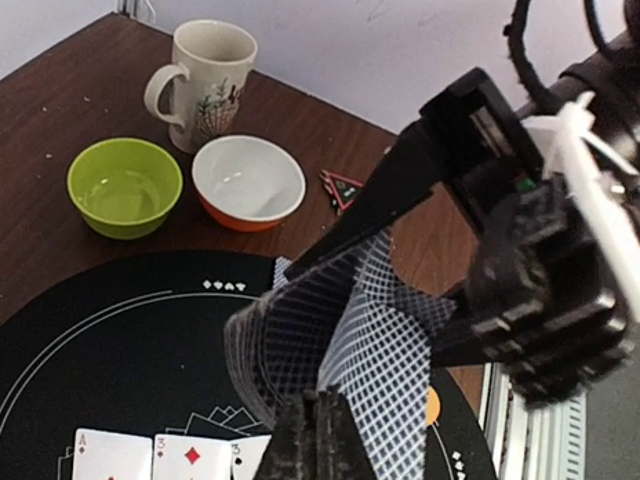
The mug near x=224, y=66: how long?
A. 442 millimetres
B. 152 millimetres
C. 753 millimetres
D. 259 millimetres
B
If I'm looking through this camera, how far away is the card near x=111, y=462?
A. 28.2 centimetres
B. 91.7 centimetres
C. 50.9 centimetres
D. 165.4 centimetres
A
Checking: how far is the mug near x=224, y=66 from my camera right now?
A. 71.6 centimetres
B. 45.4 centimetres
B
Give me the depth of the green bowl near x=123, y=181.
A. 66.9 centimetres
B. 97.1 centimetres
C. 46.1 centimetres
C
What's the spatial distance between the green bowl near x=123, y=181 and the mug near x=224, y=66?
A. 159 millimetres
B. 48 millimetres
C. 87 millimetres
A
